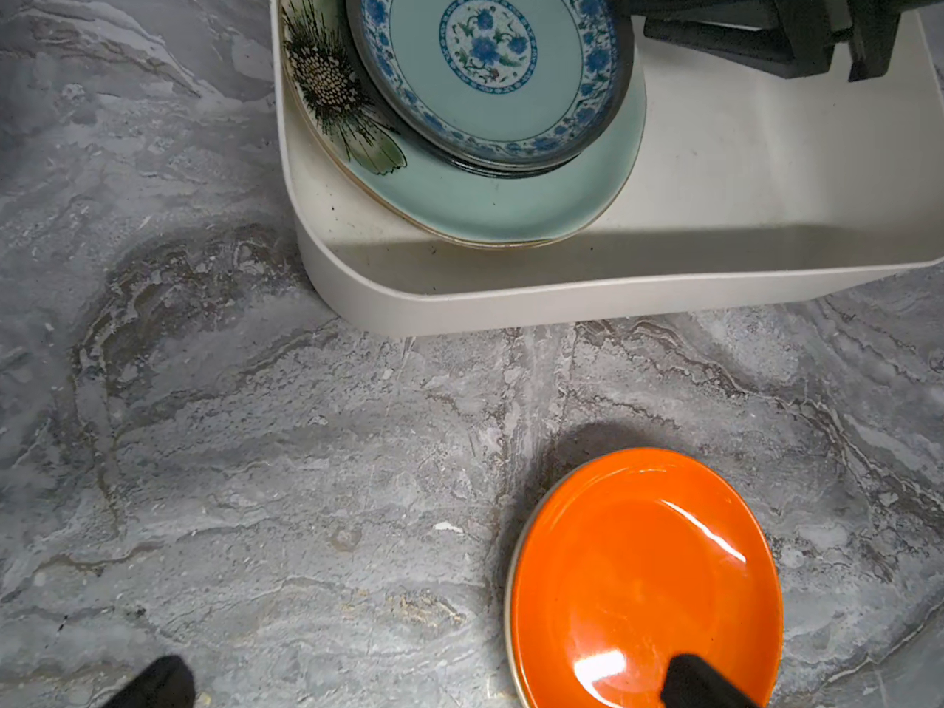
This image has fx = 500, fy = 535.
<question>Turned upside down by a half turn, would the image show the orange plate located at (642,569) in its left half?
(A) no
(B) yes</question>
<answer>(B)</answer>
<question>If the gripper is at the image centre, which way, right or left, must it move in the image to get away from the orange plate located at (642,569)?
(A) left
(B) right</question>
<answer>(A)</answer>
